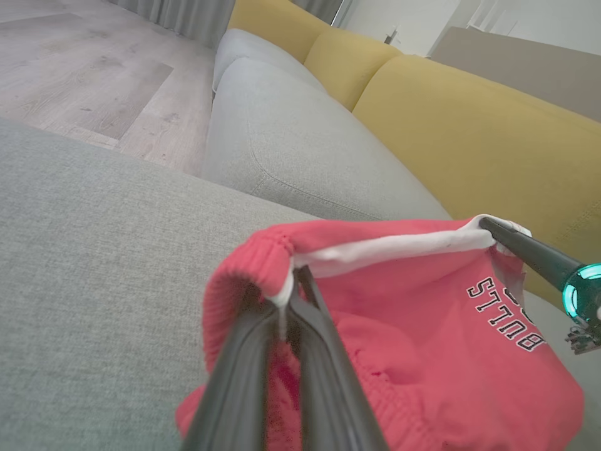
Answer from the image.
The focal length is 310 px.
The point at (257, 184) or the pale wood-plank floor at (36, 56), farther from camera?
pale wood-plank floor at (36, 56)
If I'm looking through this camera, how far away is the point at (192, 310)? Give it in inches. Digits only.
6.1
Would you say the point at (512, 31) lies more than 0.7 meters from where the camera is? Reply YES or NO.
YES.
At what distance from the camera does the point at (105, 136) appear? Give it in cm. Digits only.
94.4
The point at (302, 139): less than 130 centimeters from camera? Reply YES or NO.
YES.
